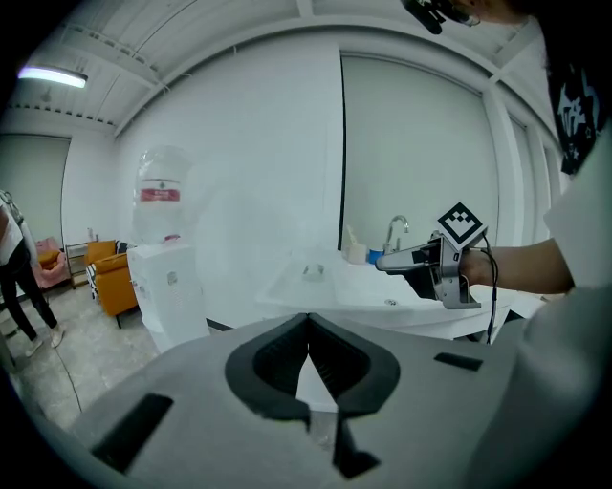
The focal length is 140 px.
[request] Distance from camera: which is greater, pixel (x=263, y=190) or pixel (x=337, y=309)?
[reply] pixel (x=263, y=190)
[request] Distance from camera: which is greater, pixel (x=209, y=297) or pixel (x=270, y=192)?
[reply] pixel (x=209, y=297)
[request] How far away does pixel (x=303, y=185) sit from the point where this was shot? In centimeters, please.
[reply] 78.7cm
